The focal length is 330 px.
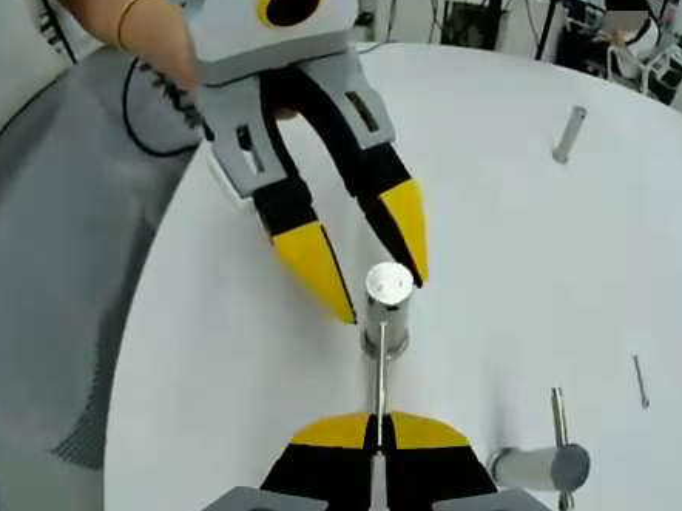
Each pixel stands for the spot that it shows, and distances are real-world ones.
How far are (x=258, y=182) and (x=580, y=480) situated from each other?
0.562ft

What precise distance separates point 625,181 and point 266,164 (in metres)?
0.363

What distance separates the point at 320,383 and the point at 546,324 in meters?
0.143

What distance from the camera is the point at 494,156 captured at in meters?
0.271

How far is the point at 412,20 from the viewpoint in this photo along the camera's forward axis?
1.536m

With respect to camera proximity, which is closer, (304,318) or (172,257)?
(304,318)

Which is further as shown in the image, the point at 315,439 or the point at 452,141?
the point at 452,141

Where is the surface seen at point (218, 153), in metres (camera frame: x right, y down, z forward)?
(-0.053, -0.044, 0.130)

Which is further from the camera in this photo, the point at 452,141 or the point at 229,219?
the point at 452,141

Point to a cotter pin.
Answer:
(381, 365)

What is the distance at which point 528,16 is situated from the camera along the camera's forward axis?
126.8cm

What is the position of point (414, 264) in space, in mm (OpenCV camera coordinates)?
(33, 4, 145)

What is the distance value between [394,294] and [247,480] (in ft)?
0.411

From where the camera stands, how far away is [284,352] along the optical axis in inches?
7.07

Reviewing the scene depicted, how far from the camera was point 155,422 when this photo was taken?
0.156 metres

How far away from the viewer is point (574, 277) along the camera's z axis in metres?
0.191

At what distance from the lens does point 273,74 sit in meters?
0.144

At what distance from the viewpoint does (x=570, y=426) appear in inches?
5.29
